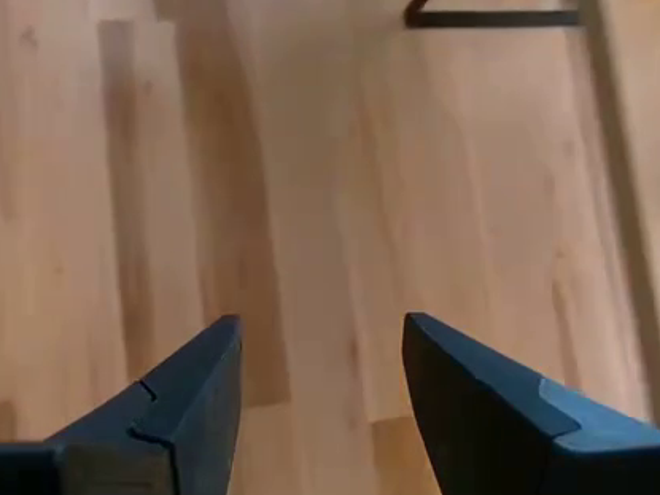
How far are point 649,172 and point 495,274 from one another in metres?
0.151

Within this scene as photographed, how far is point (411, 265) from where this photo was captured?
1.048 ft

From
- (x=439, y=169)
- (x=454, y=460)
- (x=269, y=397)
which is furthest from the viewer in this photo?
(x=439, y=169)

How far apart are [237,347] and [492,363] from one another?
42 mm

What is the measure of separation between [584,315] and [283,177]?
0.707 feet

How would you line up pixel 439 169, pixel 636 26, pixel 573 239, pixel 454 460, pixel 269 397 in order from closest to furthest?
pixel 454 460 < pixel 636 26 < pixel 269 397 < pixel 439 169 < pixel 573 239

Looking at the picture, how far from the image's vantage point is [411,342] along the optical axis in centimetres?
10.3

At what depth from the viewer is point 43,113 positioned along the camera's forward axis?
26.8cm

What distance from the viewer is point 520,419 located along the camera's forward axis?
2.65 inches

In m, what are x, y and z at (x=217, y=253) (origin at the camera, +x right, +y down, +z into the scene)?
(-0.064, 0.004, 0.287)

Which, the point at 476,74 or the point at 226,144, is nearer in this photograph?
the point at 226,144

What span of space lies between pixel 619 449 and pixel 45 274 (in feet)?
0.895

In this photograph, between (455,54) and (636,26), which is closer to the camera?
(636,26)

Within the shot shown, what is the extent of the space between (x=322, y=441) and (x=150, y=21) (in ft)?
0.857

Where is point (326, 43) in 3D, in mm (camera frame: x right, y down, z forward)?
(-3, -126, 320)

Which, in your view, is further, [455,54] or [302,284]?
[455,54]

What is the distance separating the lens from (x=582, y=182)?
1.185 ft

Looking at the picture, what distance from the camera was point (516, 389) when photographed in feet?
0.243

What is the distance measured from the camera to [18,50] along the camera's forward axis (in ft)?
0.878

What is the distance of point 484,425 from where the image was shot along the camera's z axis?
0.249 feet

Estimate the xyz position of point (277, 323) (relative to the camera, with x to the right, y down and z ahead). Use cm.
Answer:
(-3.0, 4.4, 29.2)

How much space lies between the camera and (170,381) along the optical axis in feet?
0.235

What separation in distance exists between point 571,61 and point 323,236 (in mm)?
218
